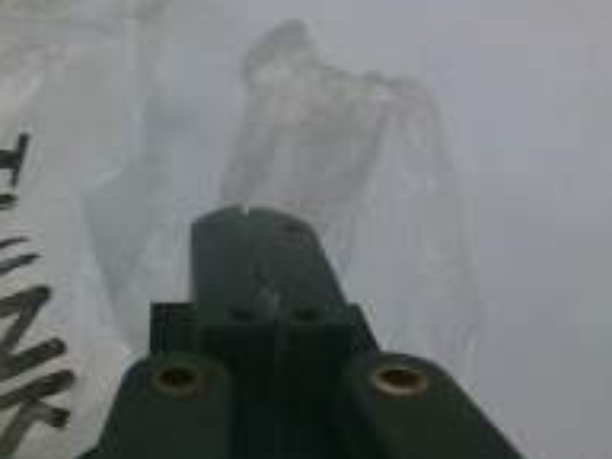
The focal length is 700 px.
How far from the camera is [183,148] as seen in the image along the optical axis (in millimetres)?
334

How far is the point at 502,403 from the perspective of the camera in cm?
22.2

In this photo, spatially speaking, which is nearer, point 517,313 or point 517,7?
point 517,313

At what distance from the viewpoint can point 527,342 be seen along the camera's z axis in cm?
23.4

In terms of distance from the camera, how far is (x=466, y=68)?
0.329m

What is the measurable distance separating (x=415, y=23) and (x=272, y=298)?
30.0 centimetres

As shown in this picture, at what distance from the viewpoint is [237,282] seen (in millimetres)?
92

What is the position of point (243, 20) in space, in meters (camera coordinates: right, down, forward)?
(-0.037, -0.121, 0.399)

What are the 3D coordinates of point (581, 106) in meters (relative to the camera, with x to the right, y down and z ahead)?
(0.108, -0.049, 0.299)

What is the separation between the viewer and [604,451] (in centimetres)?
20.8

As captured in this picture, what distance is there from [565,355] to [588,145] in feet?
0.311

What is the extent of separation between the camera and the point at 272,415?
0.084 metres

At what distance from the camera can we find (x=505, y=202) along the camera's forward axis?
27.4 cm

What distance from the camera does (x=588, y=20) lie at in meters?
0.334

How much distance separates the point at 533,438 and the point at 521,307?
0.149 feet

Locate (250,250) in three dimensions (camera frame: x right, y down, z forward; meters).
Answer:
(-0.009, 0.003, 0.107)

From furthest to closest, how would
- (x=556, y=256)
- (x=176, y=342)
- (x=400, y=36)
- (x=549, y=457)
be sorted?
(x=400, y=36) > (x=556, y=256) > (x=549, y=457) > (x=176, y=342)

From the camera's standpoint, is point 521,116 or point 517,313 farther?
point 521,116

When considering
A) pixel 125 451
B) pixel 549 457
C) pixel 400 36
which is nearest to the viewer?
pixel 125 451

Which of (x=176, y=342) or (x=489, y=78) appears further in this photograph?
(x=489, y=78)

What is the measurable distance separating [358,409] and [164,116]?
30.6 centimetres

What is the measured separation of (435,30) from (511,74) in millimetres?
52

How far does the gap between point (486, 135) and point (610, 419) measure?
0.126 metres
